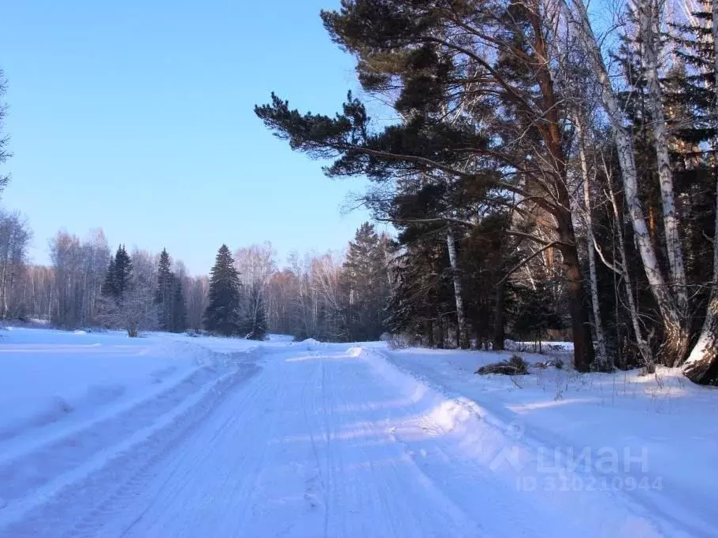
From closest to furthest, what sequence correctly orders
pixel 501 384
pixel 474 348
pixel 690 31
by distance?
pixel 501 384
pixel 690 31
pixel 474 348

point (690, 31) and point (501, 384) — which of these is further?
point (690, 31)

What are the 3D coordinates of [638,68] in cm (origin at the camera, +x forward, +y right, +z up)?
(1154, 645, 464)

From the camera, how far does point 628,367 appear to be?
14.1 m

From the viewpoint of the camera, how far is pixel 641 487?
4300 mm

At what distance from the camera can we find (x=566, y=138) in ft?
48.4

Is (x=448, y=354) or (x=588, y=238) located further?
(x=448, y=354)

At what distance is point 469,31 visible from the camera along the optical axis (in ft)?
41.9

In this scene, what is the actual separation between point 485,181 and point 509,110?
4222 millimetres

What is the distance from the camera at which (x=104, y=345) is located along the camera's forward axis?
1923cm

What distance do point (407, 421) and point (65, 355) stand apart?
33.1ft

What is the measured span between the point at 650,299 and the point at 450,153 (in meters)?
7.78

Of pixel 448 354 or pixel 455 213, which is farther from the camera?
pixel 448 354

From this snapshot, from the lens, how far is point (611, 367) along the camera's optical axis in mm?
13471

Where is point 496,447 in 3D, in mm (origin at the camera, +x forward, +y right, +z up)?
(5636, 1573, -2044)

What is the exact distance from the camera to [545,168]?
12.9m

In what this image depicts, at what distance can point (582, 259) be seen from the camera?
20.4 meters

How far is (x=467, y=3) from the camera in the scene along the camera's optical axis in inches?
470

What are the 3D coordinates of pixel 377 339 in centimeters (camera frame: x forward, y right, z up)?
(5020, 192, -720)

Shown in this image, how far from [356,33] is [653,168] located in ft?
33.6

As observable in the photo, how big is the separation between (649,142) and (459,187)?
9.22 metres

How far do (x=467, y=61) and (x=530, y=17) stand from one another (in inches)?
78.4

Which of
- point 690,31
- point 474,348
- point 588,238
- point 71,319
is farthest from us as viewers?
point 71,319
